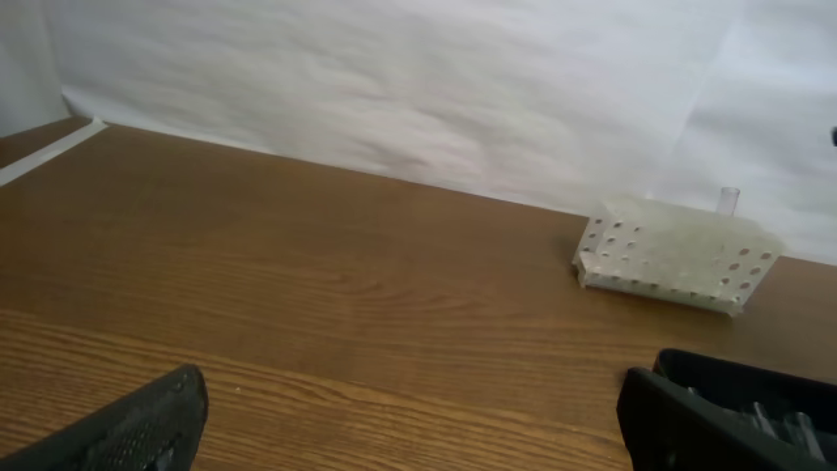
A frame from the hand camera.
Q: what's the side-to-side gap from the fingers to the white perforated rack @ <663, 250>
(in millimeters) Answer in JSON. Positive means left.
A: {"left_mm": -251}
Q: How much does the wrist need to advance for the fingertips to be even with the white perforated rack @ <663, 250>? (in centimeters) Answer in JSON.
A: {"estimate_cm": 34.4}
